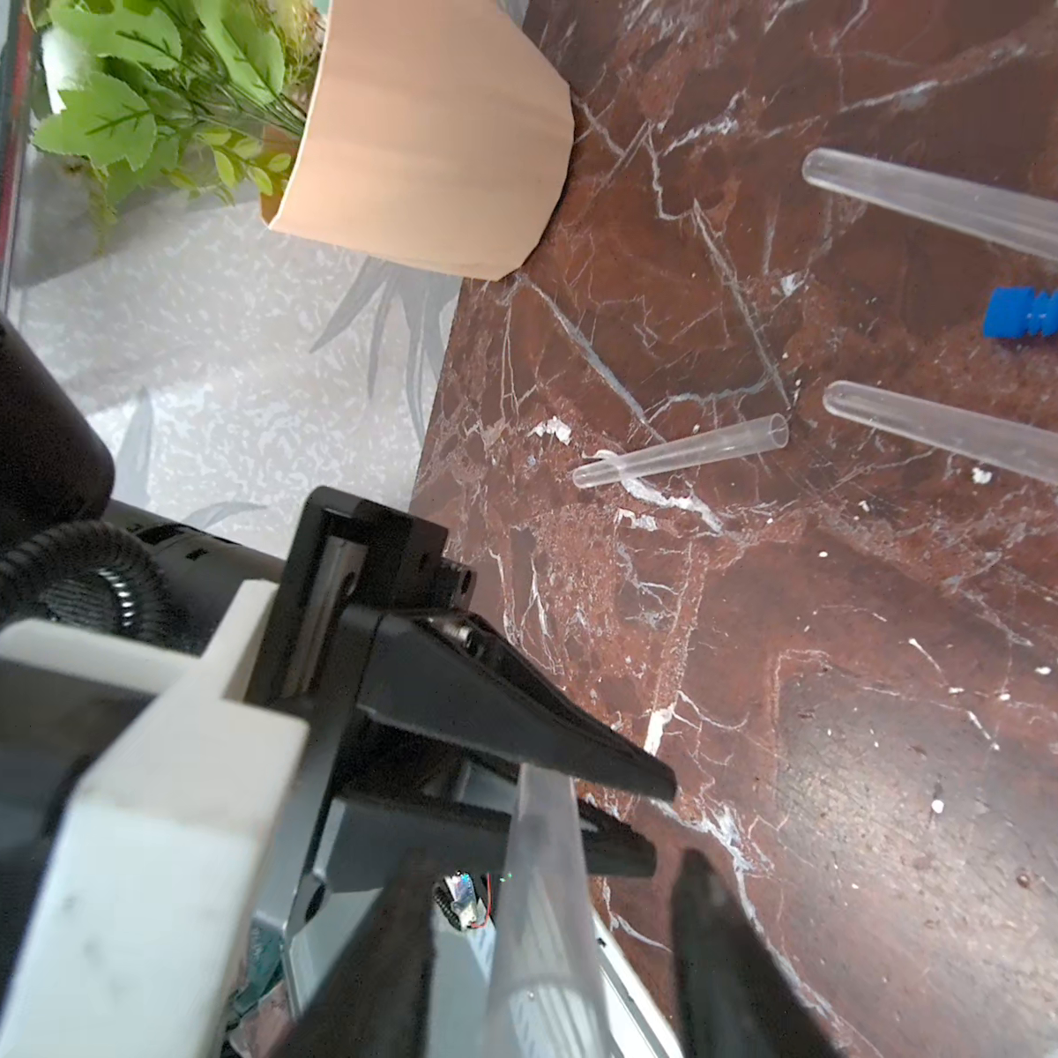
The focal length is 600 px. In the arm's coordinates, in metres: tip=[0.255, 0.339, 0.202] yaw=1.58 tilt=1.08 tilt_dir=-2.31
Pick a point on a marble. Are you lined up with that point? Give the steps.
Marble: pixel (1034, 736)
Where the gripper would land if lowered vertically: (550, 873)
Gap right in the picture ~ 0.011 m
Gap up in the picture ~ 0.008 m
Picture right, in the arm's axes = (cos(yaw), sin(yaw)) = (cos(1.58), sin(1.58)) = (-0.009, 1.000)
Picture up, in the arm's axes = (-sin(yaw), cos(yaw)) = (-1.000, -0.009)
Move = gap right * picture right + gap up * picture up = 0.011 * (-0.009, 1.000) + 0.008 * (-1.000, -0.009) = (-0.008, 0.011) m
Goal = tip + move = (0.255, 0.339) + (-0.008, 0.011) = (0.247, 0.350) m
Distance to move = sqrt((-0.008)**2 + 0.011**2) = 0.014 m
Lined up (within 0.02 m)? 0.014 < 0.02, so yes
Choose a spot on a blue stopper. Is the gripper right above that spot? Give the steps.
Blue stopper: pixel (1022, 314)
Where the gripper would land if lowered vertically: (550, 873)
Gap right in the picture ~ 0.026 m
Gap up in the picture ~ 0.138 m
Picture right, in the arm's axes = (cos(yaw), sin(yaw)) = (cos(1.58), sin(1.58)) = (-0.009, 1.000)
Picture up, in the arm's axes = (-sin(yaw), cos(yaw)) = (-1.000, -0.009)
Move = gap right * picture right + gap up * picture up = 0.026 * (-0.009, 1.000) + 0.138 * (-1.000, -0.009) = (-0.138, 0.025) m
Goal = tip + move = (0.255, 0.339) + (-0.138, 0.025) = (0.117, 0.364) m
Distance to move = sqrt((-0.138)**2 + 0.025**2) = 0.140 m
Lined up (within 0.02 m)? 0.140 >= 0.02, so no
